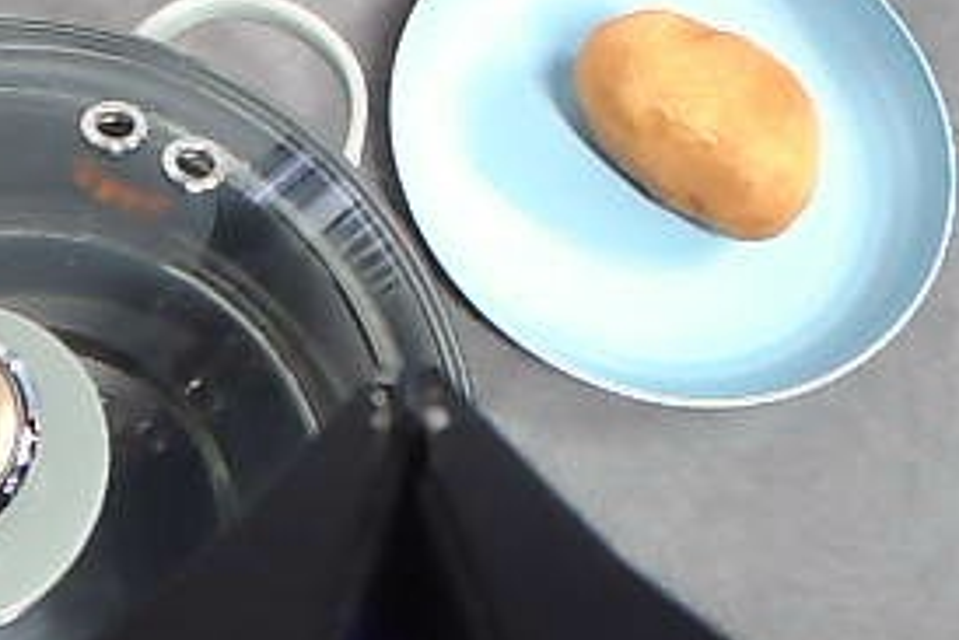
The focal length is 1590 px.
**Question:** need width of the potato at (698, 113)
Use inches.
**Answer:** 2.4

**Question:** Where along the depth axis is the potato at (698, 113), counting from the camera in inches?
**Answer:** 20.4

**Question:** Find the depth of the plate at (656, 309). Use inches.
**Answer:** 21.2

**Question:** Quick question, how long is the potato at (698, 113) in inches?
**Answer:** 3.4

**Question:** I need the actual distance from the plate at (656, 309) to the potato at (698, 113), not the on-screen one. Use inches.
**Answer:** 2.8

